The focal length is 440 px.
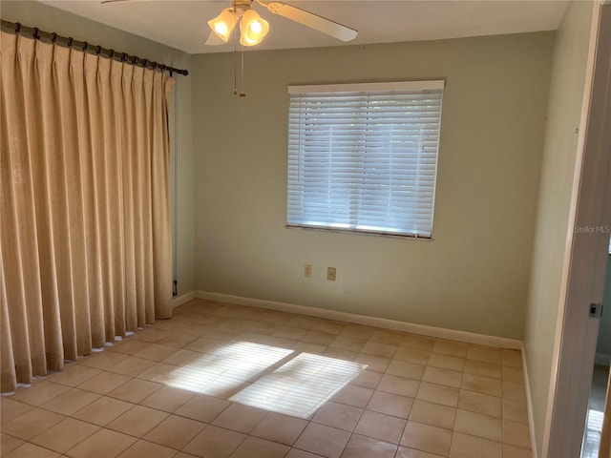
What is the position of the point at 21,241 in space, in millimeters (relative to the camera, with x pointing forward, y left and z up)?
(2527, 1647, -75)

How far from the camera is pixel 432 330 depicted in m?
3.55

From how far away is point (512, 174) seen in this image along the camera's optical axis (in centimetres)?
318

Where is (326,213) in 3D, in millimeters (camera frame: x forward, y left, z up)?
(3770, -178, 136)

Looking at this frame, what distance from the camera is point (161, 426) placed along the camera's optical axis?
89.9 inches

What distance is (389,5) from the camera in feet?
8.34

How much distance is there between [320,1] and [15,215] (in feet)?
6.89

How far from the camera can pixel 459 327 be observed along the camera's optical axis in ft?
11.4

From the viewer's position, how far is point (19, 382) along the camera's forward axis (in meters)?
2.62

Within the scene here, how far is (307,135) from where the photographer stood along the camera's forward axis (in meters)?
3.71

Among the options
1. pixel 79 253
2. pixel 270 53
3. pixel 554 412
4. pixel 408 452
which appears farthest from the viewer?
pixel 270 53

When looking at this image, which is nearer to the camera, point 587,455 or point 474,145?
point 587,455

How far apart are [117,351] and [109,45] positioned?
219 cm

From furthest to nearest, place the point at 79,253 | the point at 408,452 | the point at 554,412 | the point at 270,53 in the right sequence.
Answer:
the point at 270,53
the point at 79,253
the point at 408,452
the point at 554,412

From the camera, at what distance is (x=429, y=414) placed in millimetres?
2455

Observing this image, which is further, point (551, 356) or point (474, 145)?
point (474, 145)

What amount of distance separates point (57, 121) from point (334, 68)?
6.75 feet

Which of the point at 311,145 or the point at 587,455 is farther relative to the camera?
the point at 311,145

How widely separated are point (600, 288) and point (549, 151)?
136cm

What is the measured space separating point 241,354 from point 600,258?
233 cm

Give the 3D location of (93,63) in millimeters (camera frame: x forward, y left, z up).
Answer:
(2879, 1403, 1094)

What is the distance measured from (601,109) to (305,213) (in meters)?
2.55

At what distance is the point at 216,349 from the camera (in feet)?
10.6
